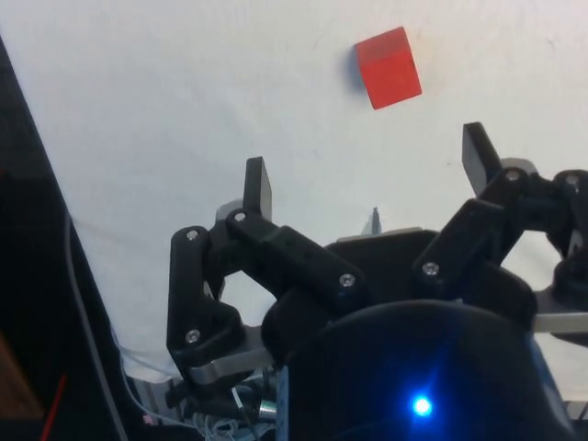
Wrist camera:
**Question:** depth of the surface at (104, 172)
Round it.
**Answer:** Around 66 cm.

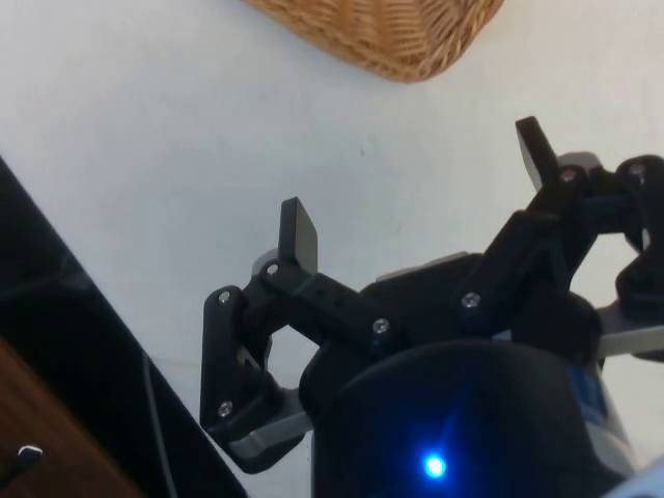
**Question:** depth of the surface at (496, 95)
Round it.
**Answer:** Around 45 cm.

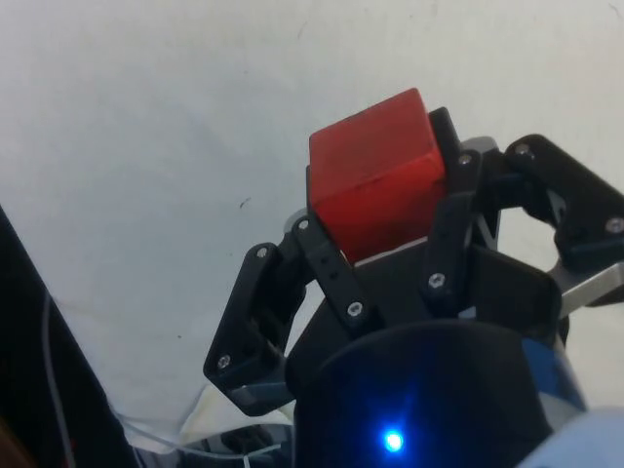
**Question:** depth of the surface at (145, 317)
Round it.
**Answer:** Around 67 cm.

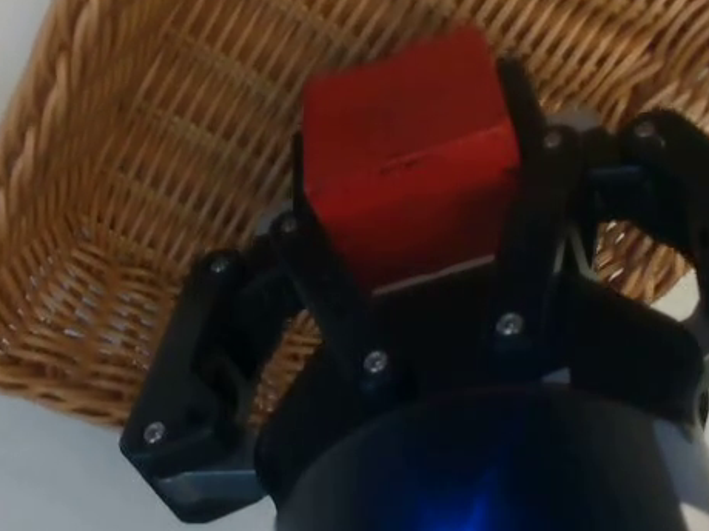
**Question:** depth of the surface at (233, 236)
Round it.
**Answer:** Around 32 cm.

